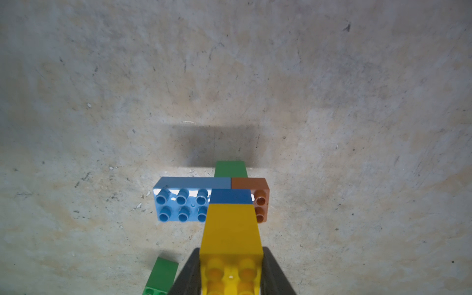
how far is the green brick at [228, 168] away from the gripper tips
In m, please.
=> around 0.089 metres
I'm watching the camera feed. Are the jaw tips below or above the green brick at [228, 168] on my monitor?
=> below
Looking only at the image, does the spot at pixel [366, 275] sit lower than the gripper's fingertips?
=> yes
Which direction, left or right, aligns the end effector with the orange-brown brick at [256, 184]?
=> right
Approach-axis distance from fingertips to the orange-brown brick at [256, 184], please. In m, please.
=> around 0.058 metres
